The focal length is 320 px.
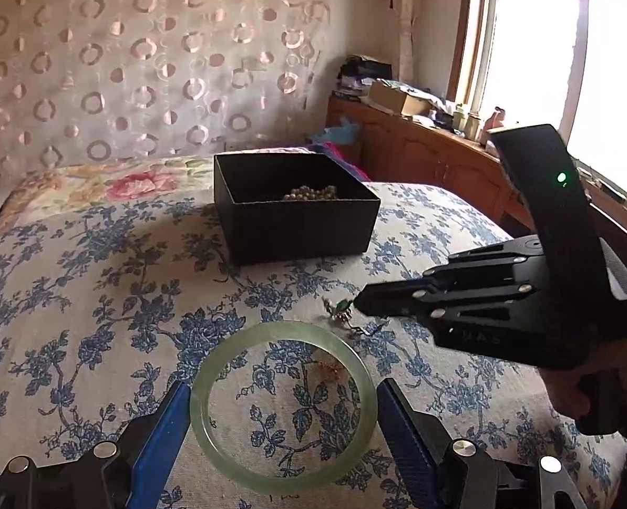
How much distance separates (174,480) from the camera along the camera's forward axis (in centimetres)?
11.5

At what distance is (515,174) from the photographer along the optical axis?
109mm

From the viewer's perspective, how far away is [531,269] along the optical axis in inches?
5.73

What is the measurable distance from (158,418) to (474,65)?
2.34m

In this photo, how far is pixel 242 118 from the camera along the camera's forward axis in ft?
6.65

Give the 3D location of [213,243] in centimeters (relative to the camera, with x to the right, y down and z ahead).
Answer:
(-9.0, -1.1, 28.5)

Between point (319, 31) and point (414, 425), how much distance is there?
241.7 cm

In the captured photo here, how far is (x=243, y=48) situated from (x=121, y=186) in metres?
1.32

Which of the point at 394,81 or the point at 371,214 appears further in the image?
the point at 394,81

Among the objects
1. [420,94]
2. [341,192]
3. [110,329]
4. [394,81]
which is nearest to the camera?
[110,329]

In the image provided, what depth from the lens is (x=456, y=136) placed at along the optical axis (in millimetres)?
1562

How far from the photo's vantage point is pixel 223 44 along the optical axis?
1682mm

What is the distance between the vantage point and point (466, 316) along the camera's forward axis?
136mm

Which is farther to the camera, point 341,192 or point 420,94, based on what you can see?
point 420,94

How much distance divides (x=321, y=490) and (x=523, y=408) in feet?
0.53

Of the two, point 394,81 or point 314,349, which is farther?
point 394,81

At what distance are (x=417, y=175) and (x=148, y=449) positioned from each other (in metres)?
1.80

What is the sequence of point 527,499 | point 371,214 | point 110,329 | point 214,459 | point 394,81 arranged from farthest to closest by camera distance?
point 394,81
point 371,214
point 110,329
point 214,459
point 527,499

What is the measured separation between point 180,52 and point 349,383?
210.6 centimetres

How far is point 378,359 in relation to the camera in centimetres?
20.3

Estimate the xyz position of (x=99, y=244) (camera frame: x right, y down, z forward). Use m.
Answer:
(-0.204, -0.016, 0.262)

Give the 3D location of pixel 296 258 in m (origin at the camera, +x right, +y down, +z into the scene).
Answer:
(-0.014, 0.004, 0.280)

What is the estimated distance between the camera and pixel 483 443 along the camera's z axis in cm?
15.6
